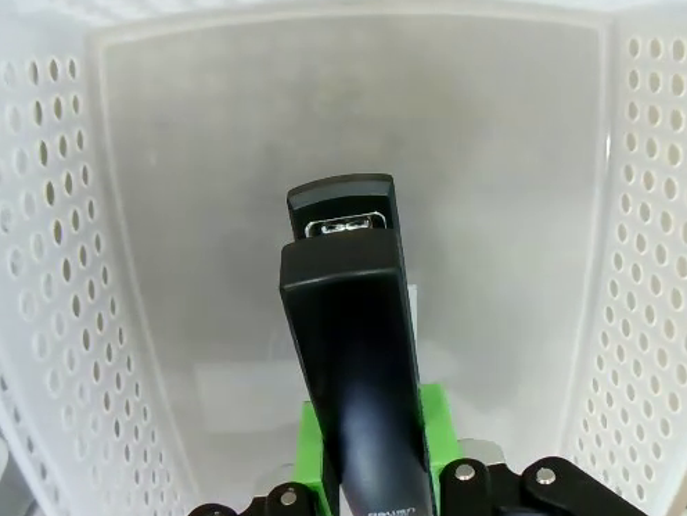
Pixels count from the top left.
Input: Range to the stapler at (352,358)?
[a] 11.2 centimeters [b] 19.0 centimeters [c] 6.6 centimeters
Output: [a] 11.2 centimeters
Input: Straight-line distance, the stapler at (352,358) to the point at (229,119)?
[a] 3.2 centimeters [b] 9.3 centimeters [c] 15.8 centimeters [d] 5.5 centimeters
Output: [b] 9.3 centimeters
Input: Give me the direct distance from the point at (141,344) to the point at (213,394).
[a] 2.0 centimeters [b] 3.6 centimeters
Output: [b] 3.6 centimeters
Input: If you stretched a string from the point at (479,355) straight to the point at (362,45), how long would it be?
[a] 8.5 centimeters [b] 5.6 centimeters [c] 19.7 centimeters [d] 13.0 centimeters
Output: [d] 13.0 centimeters
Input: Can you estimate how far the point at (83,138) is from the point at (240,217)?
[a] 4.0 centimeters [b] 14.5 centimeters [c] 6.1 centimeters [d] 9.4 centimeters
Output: [c] 6.1 centimeters
